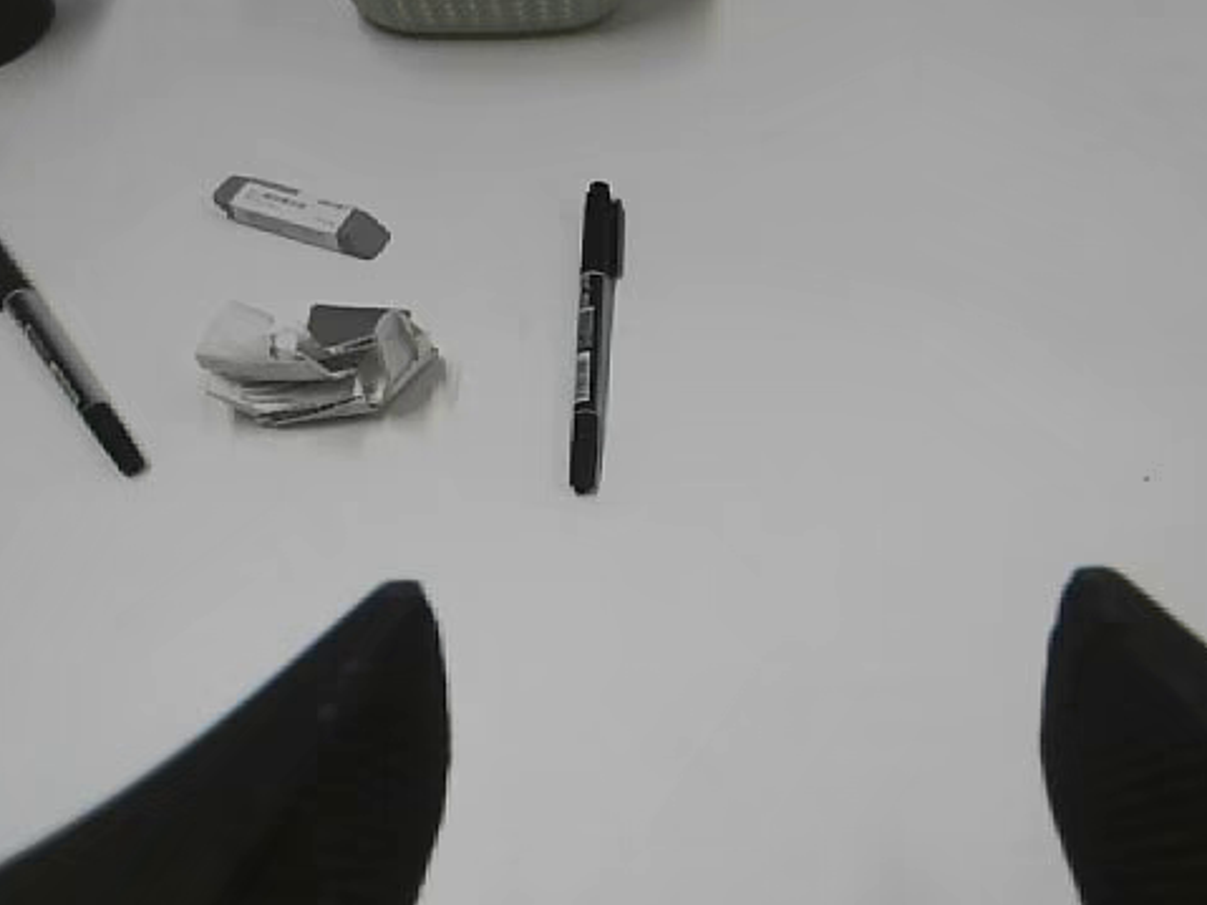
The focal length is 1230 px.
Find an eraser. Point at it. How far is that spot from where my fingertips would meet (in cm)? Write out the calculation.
Where the fingertips would meet: pixel (753, 674), depth ≈ 12.1 cm
Eraser: pixel (270, 207), depth ≈ 45.6 cm
Forward = object depth − fingertip depth = 45.6 − 12.1 = 33.5 cm
Right of the fingertips ≈ -18.0 cm
Down from the fingertips ≈ -10.1 cm
Total distance = √(forward² + right² + down²) = √(33.5² + (-18.0)² + (-10.1)²) = 39.3 cm
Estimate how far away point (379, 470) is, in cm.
39.9
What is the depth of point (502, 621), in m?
0.37
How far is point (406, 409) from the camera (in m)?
0.41
